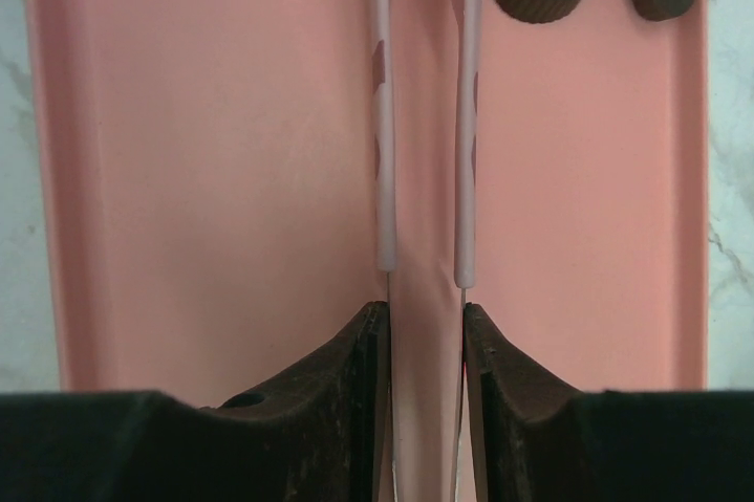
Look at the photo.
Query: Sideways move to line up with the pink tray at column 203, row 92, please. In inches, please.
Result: Just about 2.7 inches left.
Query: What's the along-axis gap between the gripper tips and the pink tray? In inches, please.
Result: Still 1.8 inches.
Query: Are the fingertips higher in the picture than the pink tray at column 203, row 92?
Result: No.
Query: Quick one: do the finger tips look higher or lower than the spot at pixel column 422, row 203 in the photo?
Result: In the photo, the finger tips appear lower than the spot at pixel column 422, row 203.
